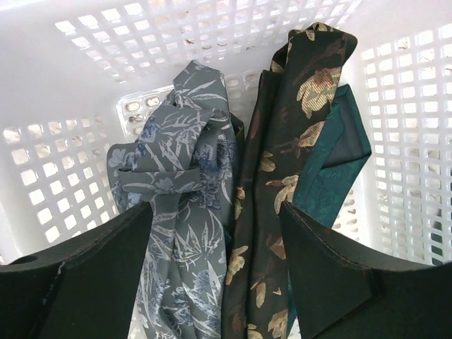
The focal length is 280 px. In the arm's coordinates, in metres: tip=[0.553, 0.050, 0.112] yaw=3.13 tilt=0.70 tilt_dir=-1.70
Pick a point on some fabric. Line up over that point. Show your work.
Fabric: at (178, 167)
Spot straight below the gripper: (213, 196)
Gap right in the image ≈ -0.019 m
Gap up in the image ≈ 0.022 m
Image right, in the arm's axes = (cos(yaw), sin(yaw)) = (cos(3.13), sin(3.13)) = (-1.000, 0.012)
Image up, in the arm's axes = (-sin(yaw), cos(yaw)) = (-0.012, -1.000)
Move = gap right * image right + gap up * image up = -0.019 * (-1.000, 0.012) + 0.022 * (-0.012, -1.000) = (0.019, -0.022) m
Target = tip + move = (0.553, 0.050) + (0.019, -0.022) = (0.572, 0.028) m
Distance to move = sqrt(0.019^2 + (-0.022)^2) = 0.029 m
Lined up to begin with (within 0.02 m)? 0.029 >= 0.02, so no
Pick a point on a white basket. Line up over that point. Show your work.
White basket: at (79, 59)
Spot straight below the gripper: (213, 196)
Gap right in the image ≈ -0.074 m
Gap up in the image ≈ 0.080 m
Image right, in the arm's axes = (cos(yaw), sin(yaw)) = (cos(3.13), sin(3.13)) = (-1.000, 0.012)
Image up, in the arm's axes = (-sin(yaw), cos(yaw)) = (-0.012, -1.000)
Move = gap right * image right + gap up * image up = -0.074 * (-1.000, 0.012) + 0.080 * (-0.012, -1.000) = (0.073, -0.081) m
Target = tip + move = (0.553, 0.050) + (0.073, -0.081) = (0.626, -0.031) m
Distance to move = sqrt(0.073^2 + (-0.081)^2) = 0.109 m
Lined up to begin with (within 0.02 m)? 0.109 >= 0.02, so no
